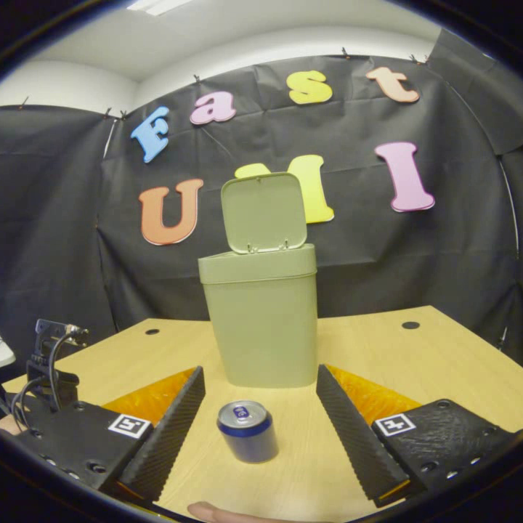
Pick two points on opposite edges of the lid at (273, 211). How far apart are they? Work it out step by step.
Real size ~ 19.1 cm
Edge pixels: (223, 218), (303, 208)
Size in the image = sqrt((303 - 223)**2 + (218 - 208)**2) = 81 px
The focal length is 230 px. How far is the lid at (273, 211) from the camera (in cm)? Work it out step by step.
Distance from the camera = focal length * real size / size in the image = 230 * 19.1 / 81 = 54.2 cm
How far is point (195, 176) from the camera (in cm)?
89.4
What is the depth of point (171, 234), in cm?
91.6
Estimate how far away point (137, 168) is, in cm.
94.1
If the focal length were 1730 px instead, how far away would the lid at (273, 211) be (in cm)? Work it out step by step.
Distance from the camera = focal length * real size / size in the image = 1730 * 19.1 / 81 = 407.9 cm
